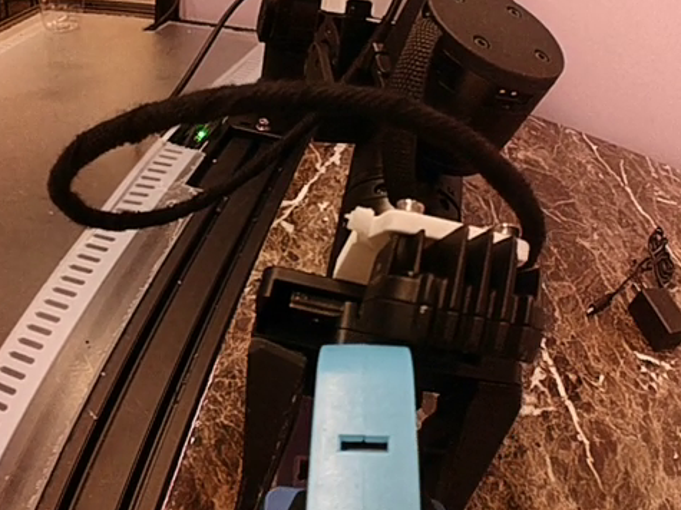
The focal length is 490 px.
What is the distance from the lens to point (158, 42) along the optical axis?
59.7 centimetres

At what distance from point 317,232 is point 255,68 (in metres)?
0.308

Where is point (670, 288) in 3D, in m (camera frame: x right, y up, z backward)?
(0.323, -0.032, -0.407)

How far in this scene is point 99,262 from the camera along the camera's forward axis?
0.304 m

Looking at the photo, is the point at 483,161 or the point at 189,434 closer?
the point at 483,161

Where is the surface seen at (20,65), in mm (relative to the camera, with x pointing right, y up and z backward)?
(-408, 241, -503)

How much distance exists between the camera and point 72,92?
46.5cm

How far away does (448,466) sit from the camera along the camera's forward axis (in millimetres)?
147

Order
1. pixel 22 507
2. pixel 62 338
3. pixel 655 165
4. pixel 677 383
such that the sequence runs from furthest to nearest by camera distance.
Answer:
1. pixel 655 165
2. pixel 677 383
3. pixel 62 338
4. pixel 22 507

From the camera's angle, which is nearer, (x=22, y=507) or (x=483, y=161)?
(x=483, y=161)

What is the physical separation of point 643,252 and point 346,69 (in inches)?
15.30

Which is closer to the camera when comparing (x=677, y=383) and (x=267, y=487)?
(x=267, y=487)

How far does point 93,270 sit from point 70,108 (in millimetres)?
242

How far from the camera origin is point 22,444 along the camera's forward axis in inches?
8.09

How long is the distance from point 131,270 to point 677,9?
76.8cm

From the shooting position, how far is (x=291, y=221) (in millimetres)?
374

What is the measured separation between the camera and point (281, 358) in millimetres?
151

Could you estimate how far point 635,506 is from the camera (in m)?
0.237

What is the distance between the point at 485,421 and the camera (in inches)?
5.77

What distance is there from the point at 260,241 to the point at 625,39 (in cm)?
61.5

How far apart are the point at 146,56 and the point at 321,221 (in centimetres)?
36.8

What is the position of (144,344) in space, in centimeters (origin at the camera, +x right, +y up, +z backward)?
(-11.9, -5.4, -27.9)

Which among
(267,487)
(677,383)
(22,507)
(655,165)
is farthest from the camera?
(655,165)
